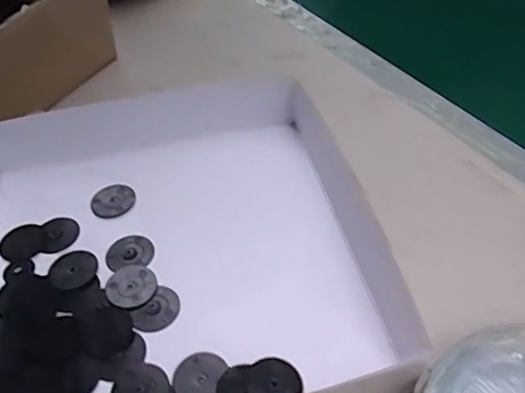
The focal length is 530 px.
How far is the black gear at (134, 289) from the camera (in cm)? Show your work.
Edges: (105, 286), (157, 286)
Physical size ≈ 2.8 cm
Size in the image = 157 - 105 = 52 px
Depth = focal length * physical size / size in the image = 530 * 2.8 / 52 = 28.5 cm
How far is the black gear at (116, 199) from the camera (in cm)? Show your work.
Edges: (91, 201), (135, 201)
Physical size ≈ 2.8 cm
Size in the image = 135 - 91 = 44 px
Depth = focal length * physical size / size in the image = 530 * 2.8 / 44 = 33.7 cm
